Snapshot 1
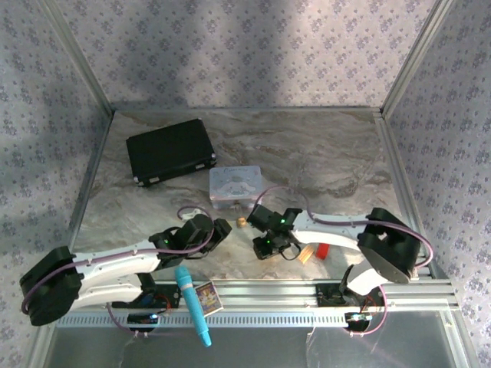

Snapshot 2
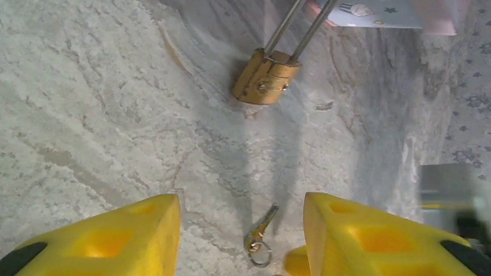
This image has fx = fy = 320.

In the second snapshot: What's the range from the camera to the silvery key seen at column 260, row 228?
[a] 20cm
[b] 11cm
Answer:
a
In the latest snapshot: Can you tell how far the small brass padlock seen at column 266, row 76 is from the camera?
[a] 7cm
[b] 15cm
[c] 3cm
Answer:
b
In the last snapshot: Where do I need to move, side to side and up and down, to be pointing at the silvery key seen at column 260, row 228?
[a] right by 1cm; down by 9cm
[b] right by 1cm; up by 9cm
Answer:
a
